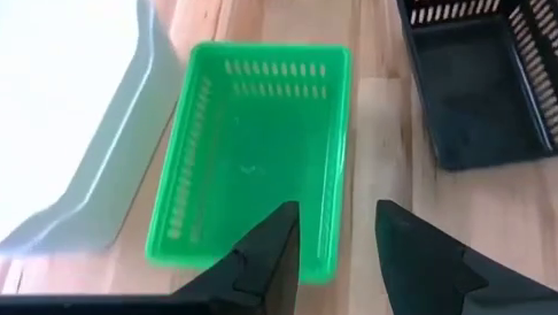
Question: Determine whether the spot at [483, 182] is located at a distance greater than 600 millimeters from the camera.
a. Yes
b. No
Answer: b

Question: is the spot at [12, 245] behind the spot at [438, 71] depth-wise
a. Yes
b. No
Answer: b

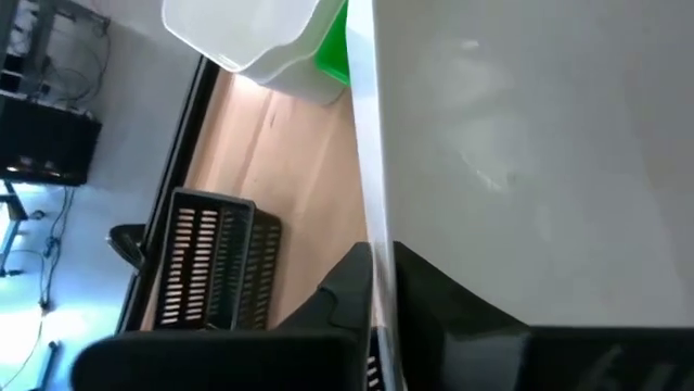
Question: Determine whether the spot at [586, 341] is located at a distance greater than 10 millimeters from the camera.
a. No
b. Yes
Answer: b

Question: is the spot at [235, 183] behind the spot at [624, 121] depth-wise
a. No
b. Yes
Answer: b

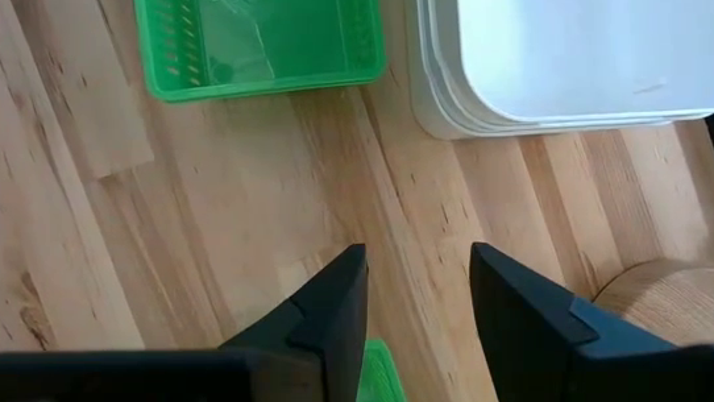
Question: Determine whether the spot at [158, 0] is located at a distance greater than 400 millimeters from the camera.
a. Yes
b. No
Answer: b

